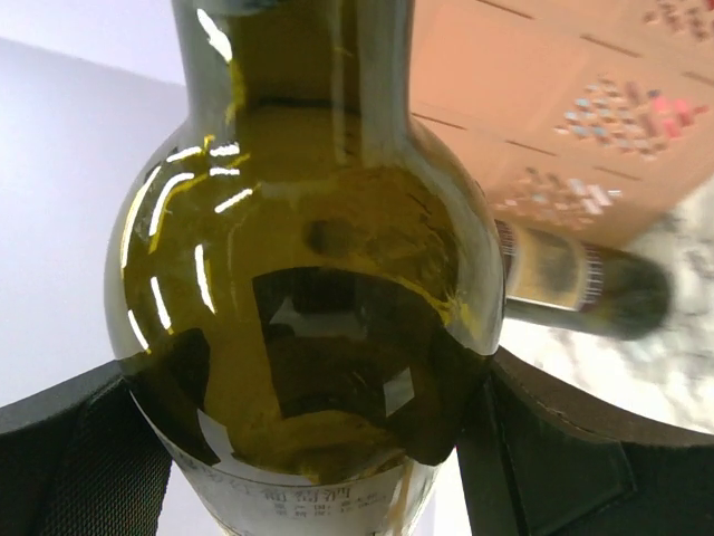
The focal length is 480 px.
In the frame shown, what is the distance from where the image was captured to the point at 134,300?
77 millimetres

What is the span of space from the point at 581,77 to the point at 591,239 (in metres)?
0.167

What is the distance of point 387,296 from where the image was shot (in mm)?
76

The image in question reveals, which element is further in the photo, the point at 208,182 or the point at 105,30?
the point at 105,30

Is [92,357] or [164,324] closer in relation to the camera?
[164,324]

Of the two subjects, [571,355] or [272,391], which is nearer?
[272,391]

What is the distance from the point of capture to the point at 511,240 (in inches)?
13.66

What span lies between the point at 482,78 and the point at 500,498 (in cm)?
27.4

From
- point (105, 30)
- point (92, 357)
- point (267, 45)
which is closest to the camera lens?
point (267, 45)

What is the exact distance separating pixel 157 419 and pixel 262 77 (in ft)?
0.199

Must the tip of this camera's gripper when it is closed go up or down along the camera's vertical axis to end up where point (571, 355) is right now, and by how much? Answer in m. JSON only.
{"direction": "down", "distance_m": 0.065}

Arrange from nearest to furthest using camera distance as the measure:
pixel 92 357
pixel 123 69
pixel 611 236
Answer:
pixel 611 236 → pixel 92 357 → pixel 123 69

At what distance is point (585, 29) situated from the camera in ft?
0.937

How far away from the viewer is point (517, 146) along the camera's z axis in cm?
35.2

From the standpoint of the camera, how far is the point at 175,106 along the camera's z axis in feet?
2.601

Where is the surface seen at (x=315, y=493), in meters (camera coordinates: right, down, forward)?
(-0.007, 0.040, 0.084)

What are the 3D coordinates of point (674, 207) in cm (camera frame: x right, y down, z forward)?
(25.8, -4.9, 39.8)

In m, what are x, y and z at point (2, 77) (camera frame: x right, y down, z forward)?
(-0.532, -0.286, 0.705)

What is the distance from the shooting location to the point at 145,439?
102 millimetres

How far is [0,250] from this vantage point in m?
0.612

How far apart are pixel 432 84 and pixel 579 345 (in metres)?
0.299

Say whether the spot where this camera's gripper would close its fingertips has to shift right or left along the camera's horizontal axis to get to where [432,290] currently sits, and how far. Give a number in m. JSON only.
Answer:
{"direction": "right", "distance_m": 0.024}

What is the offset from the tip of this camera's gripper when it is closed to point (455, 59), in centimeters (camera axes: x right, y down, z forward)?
(7.2, -14.9, 15.1)

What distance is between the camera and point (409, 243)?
78mm

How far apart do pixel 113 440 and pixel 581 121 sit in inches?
13.52

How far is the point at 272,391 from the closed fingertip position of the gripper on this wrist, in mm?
74

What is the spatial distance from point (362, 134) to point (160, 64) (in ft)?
2.711
